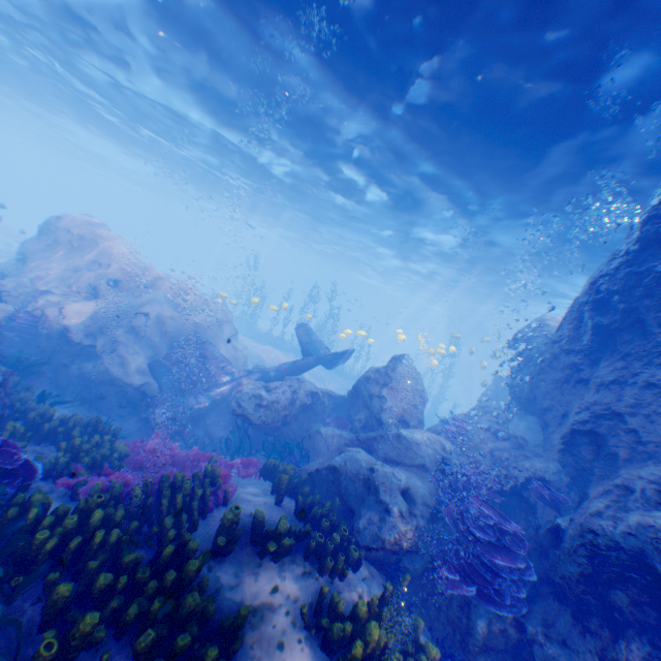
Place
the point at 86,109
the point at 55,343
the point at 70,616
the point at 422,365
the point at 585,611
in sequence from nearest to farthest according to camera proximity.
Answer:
1. the point at 70,616
2. the point at 585,611
3. the point at 55,343
4. the point at 86,109
5. the point at 422,365

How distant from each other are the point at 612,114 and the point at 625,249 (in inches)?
134

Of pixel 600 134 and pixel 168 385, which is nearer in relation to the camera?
pixel 600 134

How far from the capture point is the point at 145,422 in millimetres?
11359

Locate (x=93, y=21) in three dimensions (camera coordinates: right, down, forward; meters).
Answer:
(-9.05, -11.82, 12.62)

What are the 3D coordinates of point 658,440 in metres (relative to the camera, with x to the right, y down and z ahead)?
(5.92, 1.99, 5.97)

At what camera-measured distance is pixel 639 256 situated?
7.53 meters

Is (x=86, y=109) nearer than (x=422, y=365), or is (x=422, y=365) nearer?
(x=86, y=109)

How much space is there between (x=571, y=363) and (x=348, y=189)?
1508 cm

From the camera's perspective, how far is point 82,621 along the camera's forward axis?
3143 mm

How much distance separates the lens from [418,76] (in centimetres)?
927

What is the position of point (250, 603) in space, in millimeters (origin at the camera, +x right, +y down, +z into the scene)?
(-1122, 3829, 4633)

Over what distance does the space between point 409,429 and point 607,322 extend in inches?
230

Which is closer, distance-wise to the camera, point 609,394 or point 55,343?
point 609,394

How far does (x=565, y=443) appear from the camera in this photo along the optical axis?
315 inches

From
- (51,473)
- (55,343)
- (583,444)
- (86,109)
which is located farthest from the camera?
(86,109)

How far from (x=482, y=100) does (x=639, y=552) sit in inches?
416

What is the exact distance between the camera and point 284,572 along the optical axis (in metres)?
5.24

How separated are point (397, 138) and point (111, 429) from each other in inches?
529

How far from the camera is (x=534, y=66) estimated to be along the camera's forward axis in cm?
768

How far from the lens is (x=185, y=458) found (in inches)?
318

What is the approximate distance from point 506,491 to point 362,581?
4852 millimetres

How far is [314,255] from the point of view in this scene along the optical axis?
179 feet
